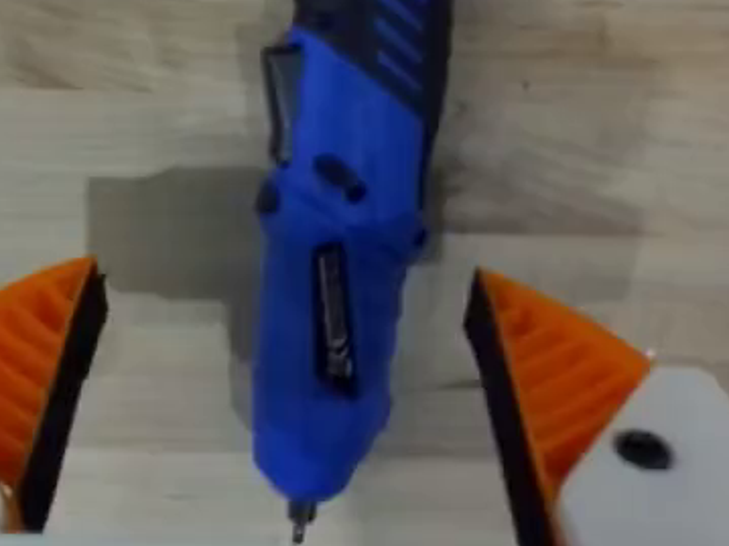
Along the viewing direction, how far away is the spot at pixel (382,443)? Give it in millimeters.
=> 295 millimeters
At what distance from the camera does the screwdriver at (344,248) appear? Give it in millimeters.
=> 228 millimeters
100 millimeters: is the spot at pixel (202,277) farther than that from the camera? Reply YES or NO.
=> YES
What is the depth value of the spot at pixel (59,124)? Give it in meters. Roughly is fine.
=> 0.24 meters
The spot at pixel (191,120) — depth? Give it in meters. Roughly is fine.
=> 0.25 meters
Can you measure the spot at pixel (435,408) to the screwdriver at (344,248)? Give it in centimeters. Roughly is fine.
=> 10 centimeters
